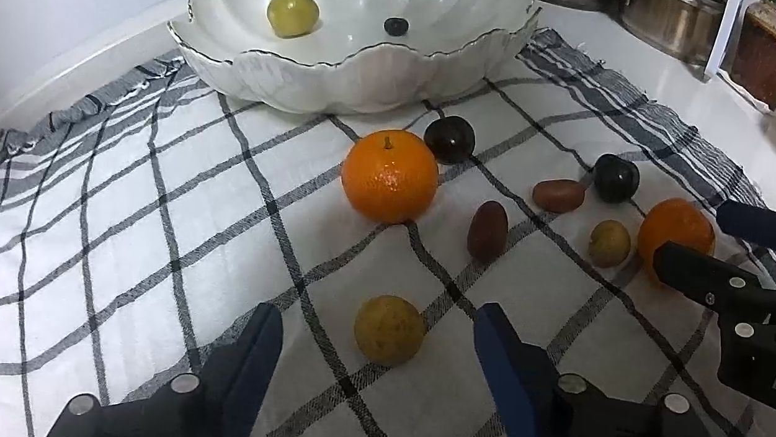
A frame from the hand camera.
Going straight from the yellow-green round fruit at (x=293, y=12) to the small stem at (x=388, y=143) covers 8.4 inches.
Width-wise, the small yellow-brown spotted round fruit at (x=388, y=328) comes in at 1.0 inches.
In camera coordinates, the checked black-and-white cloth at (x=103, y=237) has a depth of 7.5 inches.
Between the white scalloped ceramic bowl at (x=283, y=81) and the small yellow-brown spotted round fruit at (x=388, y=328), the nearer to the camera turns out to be the small yellow-brown spotted round fruit.
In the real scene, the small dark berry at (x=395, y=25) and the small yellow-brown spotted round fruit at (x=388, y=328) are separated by 10.7 inches, point to point.
